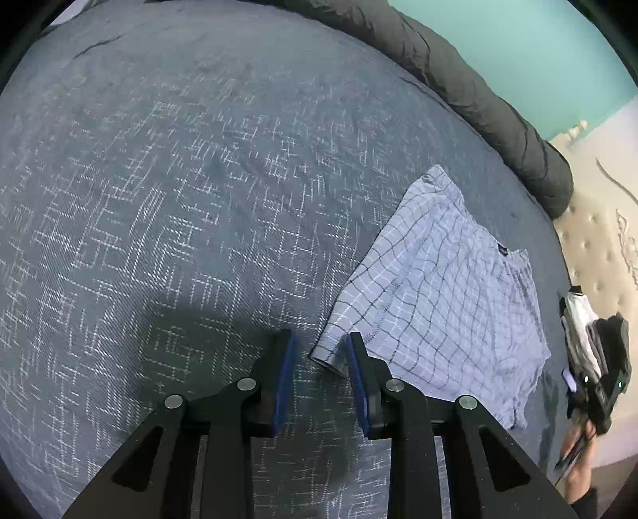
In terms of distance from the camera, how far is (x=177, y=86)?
129mm

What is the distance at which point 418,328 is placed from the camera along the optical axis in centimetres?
15.7

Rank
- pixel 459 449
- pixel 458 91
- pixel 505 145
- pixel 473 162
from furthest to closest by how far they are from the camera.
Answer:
pixel 505 145 > pixel 458 91 > pixel 473 162 > pixel 459 449

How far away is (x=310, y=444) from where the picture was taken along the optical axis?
0.104m

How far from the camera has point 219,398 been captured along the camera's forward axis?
0.066 m

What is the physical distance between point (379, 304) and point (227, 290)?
8.8cm

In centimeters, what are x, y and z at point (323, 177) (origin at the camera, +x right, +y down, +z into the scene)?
(0.2, -6.6, 16.0)

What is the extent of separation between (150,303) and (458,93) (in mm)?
811

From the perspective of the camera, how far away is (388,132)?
0.239m

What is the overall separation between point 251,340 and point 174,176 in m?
0.096

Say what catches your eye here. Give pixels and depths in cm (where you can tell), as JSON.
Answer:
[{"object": "cream tufted panel", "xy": [598, 239]}, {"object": "blue-grey bedcover", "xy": [179, 199], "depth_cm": 10.9}]

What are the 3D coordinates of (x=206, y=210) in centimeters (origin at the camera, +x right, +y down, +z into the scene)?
(-5.8, -3.3, 11.4)

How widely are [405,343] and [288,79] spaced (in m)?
0.260

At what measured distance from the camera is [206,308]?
3.97 inches

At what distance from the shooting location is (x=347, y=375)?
12.2 centimetres

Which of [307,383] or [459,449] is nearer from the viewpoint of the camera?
[459,449]

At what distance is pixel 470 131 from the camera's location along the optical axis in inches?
20.66

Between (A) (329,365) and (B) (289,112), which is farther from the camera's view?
(B) (289,112)
